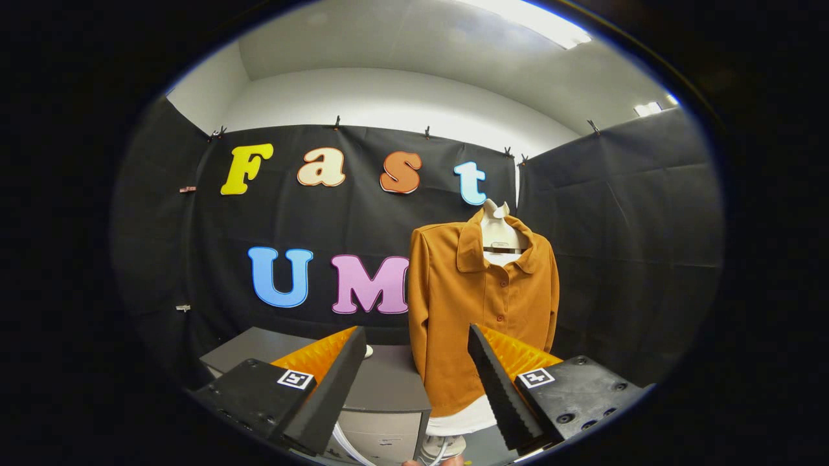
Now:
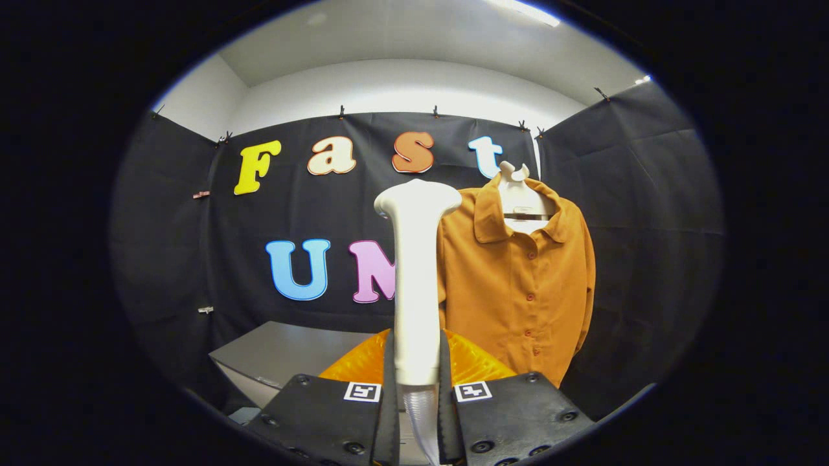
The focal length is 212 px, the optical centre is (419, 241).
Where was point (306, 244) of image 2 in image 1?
[289, 253]
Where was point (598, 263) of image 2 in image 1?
[562, 290]
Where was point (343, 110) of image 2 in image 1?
[339, 120]
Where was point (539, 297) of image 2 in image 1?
[507, 318]
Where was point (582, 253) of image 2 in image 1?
[548, 282]
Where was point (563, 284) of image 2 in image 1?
[529, 308]
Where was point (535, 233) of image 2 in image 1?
[508, 265]
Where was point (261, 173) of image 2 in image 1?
[250, 176]
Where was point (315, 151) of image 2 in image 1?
[306, 160]
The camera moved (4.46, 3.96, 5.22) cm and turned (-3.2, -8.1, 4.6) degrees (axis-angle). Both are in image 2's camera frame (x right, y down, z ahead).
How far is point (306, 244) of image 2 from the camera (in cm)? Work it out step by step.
Match in image 1: (289, 253)
Lens distortion: too large to triangulate
Estimated depth ≈ 82.3 cm
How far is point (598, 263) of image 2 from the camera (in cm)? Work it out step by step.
Match in image 1: (562, 290)
Lens distortion: too large to triangulate
Estimated depth ≈ 67.9 cm
